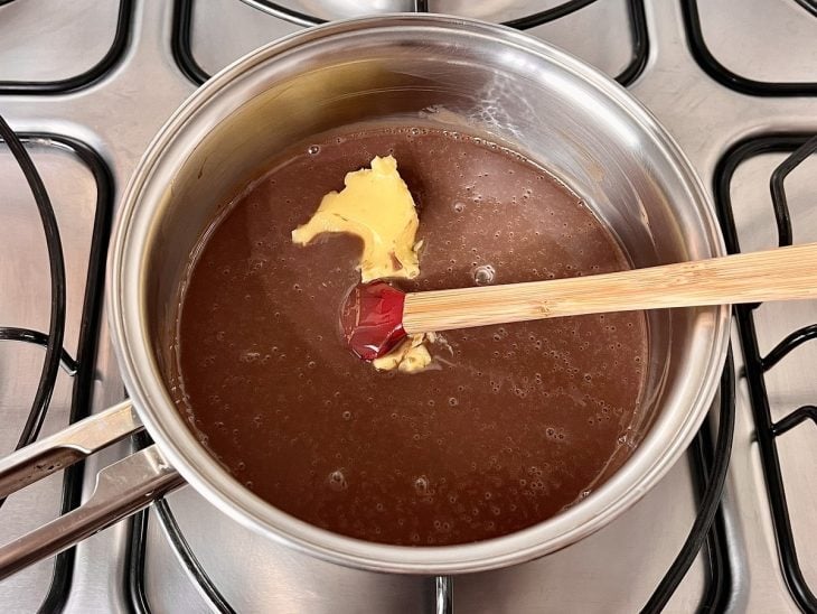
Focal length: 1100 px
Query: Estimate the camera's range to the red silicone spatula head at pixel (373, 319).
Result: The red silicone spatula head at pixel (373, 319) sits about 39.2 centimeters away.
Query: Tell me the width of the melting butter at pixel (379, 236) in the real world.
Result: roughly 4.8 centimeters
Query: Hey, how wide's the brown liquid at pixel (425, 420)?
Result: Probably around 17.0 centimeters.
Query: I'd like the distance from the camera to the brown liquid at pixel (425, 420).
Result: 39.4 centimeters.
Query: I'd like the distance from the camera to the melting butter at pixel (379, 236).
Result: Estimated at 41.4 centimeters.
